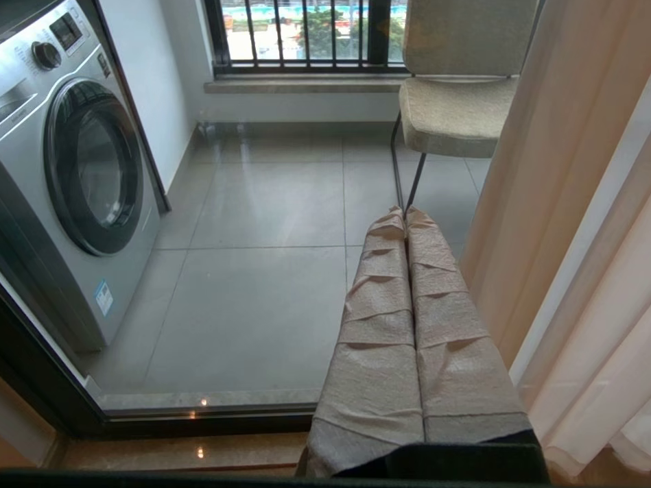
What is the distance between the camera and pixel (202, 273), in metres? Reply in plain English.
Maybe 1.55 m.
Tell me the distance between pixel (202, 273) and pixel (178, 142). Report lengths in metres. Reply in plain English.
I'd say 0.64 m.
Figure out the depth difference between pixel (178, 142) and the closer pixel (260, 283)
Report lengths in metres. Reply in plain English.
About 0.37 m.
